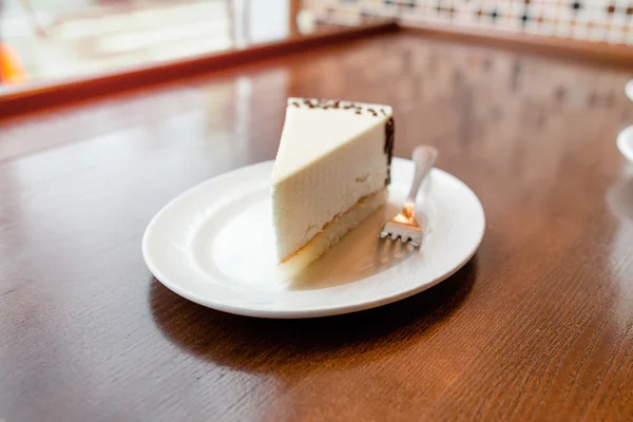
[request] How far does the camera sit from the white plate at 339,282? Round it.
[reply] It's about 20 inches away.
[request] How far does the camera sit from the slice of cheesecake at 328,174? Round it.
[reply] It's about 21 inches away.
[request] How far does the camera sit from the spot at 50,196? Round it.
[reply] It's about 24 inches away.
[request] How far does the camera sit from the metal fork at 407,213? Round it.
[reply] It's about 22 inches away.
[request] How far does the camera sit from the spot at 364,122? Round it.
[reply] It's about 23 inches away.
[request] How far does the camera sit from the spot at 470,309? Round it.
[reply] It's about 19 inches away.
